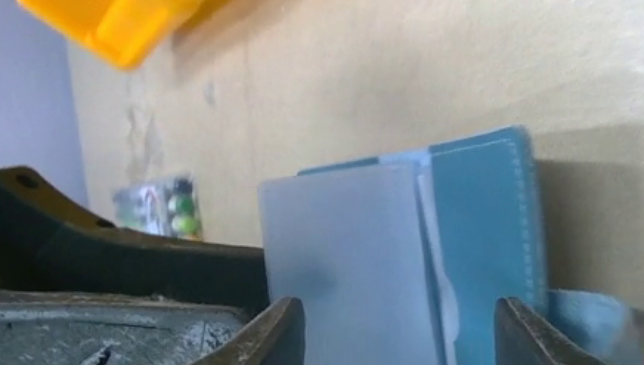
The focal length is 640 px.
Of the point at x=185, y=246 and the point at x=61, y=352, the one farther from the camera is the point at x=185, y=246.
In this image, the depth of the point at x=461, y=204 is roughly 17.2 centimeters.
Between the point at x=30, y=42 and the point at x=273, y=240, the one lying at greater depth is the point at x=30, y=42.
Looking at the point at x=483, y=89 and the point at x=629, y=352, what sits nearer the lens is the point at x=629, y=352.
